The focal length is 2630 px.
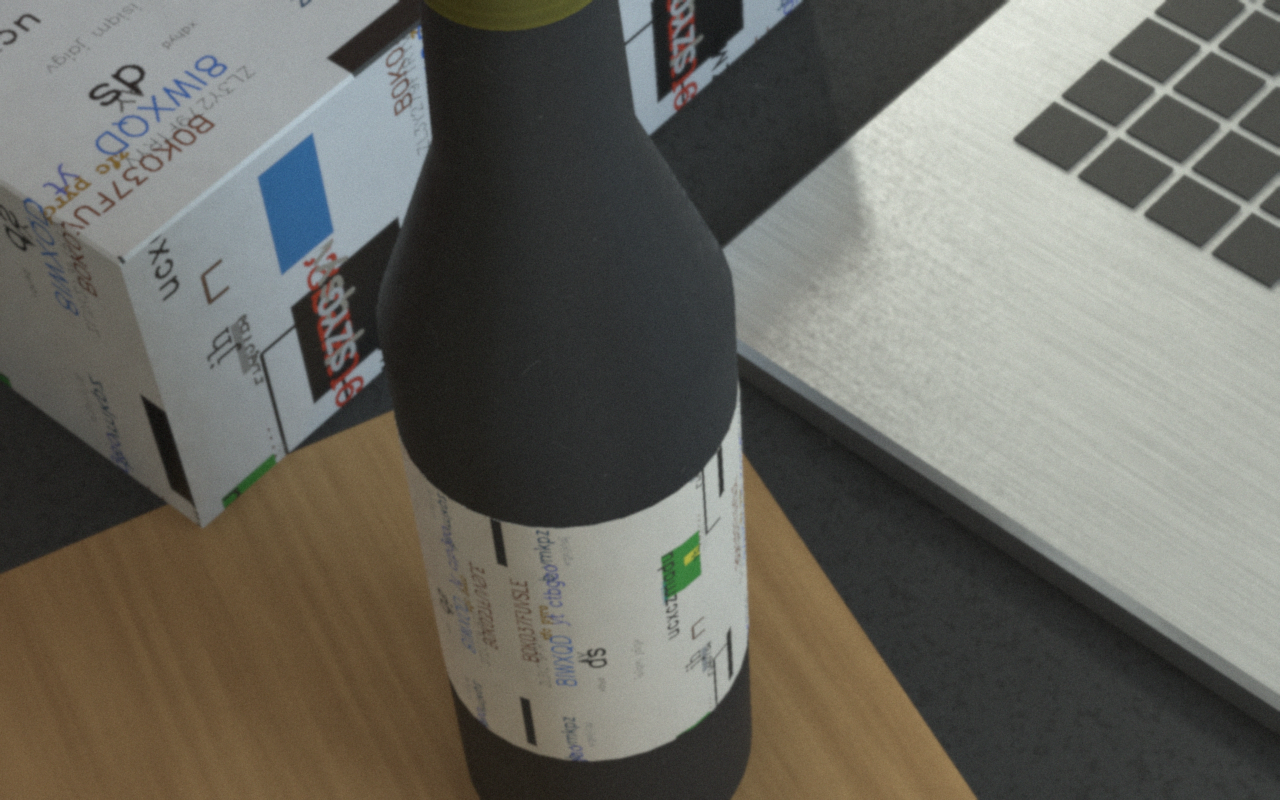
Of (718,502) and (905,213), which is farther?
(905,213)

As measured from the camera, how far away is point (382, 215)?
1.896 ft

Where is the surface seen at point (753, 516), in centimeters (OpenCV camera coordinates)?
(2.5, 2.6, 57.9)

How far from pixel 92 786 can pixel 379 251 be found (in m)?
0.132

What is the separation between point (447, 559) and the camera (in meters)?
0.461

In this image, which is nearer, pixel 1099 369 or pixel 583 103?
pixel 583 103

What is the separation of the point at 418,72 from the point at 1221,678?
21.1 centimetres

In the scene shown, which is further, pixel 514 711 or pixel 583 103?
pixel 514 711

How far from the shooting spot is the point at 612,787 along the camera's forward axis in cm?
50.4

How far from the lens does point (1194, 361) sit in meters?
0.584

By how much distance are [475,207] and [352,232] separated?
17.6cm

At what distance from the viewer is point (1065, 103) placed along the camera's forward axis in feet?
2.087

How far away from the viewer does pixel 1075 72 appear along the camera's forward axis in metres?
0.642

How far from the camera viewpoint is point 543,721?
19.19 inches

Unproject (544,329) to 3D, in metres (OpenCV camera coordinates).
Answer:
(-0.015, -0.011, 0.408)

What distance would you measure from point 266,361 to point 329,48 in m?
0.071

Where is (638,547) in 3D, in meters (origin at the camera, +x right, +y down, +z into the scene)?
(0.000, 0.025, 0.446)

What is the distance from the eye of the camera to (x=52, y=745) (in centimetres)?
55.2

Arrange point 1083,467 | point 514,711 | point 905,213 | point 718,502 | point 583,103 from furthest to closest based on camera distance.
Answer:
point 905,213, point 1083,467, point 514,711, point 718,502, point 583,103

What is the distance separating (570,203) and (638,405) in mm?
39

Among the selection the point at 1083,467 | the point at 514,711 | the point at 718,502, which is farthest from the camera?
the point at 1083,467

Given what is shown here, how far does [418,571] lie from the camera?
0.574 meters

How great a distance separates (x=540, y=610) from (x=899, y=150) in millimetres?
213
